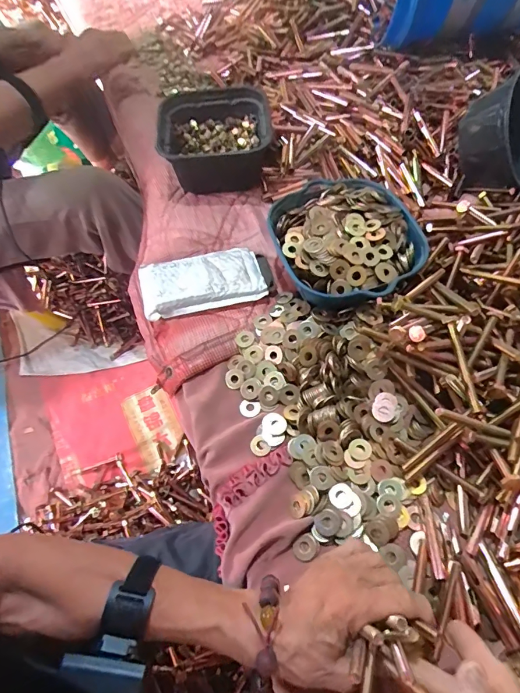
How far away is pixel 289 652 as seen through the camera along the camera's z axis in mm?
307

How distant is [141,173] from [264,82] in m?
0.32

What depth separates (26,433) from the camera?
3.164 feet

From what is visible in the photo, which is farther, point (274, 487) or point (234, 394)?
point (234, 394)

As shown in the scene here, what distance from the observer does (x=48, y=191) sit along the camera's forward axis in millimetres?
720

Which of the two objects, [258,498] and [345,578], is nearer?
[345,578]

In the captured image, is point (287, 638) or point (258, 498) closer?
point (287, 638)

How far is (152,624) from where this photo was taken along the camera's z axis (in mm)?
319

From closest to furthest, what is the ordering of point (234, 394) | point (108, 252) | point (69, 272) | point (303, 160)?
point (234, 394)
point (303, 160)
point (108, 252)
point (69, 272)

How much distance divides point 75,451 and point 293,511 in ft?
2.27

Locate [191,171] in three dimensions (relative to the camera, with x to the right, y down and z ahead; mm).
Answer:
(-107, -273, 652)

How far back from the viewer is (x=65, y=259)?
1048 millimetres

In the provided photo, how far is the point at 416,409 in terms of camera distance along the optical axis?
1.534 feet

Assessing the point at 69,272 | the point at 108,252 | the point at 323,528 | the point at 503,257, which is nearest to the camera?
the point at 323,528

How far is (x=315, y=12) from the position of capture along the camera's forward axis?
85.7 centimetres

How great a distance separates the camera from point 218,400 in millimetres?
502

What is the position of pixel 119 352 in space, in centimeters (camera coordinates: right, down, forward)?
(-36.2, 1.9, 105.6)

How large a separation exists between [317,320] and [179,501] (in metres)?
0.55

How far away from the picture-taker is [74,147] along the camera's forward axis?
1177mm

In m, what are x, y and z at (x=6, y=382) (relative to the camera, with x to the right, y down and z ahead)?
(-0.632, 0.092, 1.020)

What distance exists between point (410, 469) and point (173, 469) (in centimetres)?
59.5

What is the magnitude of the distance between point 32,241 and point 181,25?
25.12 inches

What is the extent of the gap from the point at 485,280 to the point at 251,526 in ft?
1.40
